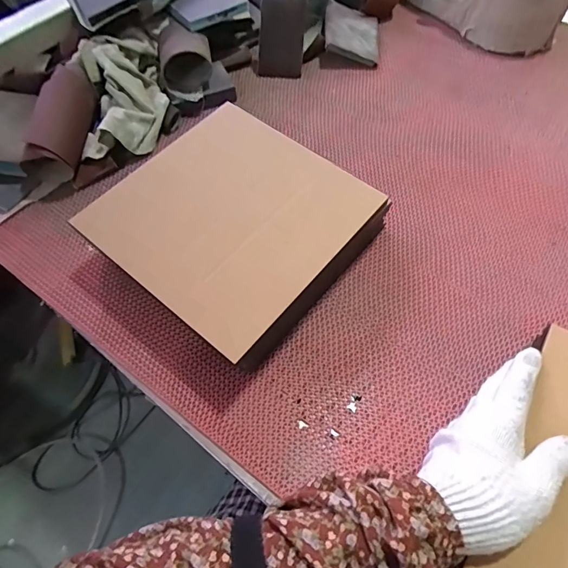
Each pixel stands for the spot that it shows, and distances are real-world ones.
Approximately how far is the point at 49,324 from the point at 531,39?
4.164ft

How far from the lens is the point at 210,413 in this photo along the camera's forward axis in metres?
0.423

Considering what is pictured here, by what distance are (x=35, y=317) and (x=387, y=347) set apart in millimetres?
1075

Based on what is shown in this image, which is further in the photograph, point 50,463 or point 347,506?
point 50,463

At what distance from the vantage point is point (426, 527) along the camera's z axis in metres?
0.257

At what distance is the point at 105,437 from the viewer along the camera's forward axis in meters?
1.086

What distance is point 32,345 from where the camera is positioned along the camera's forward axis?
115.4cm

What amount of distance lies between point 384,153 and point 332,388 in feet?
1.108

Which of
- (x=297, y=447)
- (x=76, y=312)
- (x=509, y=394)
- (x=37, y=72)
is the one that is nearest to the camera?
(x=509, y=394)

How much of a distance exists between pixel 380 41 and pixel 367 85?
10.0 centimetres

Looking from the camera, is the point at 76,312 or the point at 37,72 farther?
the point at 37,72

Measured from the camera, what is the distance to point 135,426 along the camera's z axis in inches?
43.45

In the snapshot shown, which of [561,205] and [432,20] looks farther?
[432,20]

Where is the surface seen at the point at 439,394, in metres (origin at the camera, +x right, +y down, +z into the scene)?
(0.158, 0.112, 0.428)

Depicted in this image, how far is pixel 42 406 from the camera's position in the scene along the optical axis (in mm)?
1106

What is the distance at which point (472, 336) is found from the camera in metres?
0.462

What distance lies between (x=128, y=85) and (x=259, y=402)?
45.4 centimetres

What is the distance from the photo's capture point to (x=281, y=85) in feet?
2.111

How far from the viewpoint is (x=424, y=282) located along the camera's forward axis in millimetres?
496

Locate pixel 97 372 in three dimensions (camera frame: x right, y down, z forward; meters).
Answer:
(-0.516, 0.243, 1.165)

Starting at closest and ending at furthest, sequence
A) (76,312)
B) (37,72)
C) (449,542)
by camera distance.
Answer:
1. (449,542)
2. (76,312)
3. (37,72)

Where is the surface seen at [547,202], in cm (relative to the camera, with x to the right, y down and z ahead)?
(33.4, -10.3, 53.6)

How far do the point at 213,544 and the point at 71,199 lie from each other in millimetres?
470
